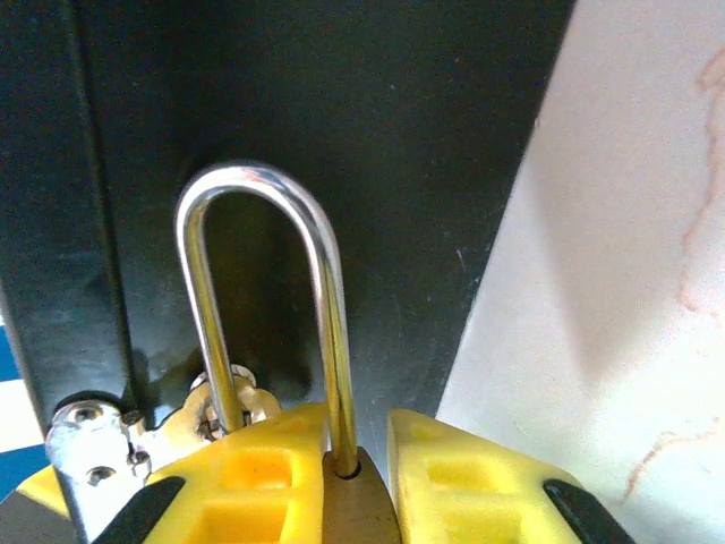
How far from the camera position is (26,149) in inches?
2.62

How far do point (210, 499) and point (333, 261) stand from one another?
3.9cm

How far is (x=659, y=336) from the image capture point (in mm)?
63

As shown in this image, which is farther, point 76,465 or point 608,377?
point 76,465

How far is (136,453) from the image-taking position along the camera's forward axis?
99 mm

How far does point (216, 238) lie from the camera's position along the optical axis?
0.272ft

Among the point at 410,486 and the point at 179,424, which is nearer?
the point at 410,486

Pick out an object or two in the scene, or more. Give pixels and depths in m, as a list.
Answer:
- padlock (331, 341): 0.078 m
- painted box (374, 113): 0.076 m

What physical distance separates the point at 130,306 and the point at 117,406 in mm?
26

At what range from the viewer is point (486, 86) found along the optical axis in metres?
0.076

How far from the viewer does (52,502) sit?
6.73 inches

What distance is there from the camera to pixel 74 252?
0.077m

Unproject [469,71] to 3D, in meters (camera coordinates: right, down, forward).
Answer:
(0.018, -0.034, 0.074)

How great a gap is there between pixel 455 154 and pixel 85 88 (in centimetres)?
6.1

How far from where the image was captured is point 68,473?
0.098m

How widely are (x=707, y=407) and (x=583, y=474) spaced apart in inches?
1.06

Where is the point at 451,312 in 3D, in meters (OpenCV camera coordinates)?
(0.021, 0.009, 0.103)
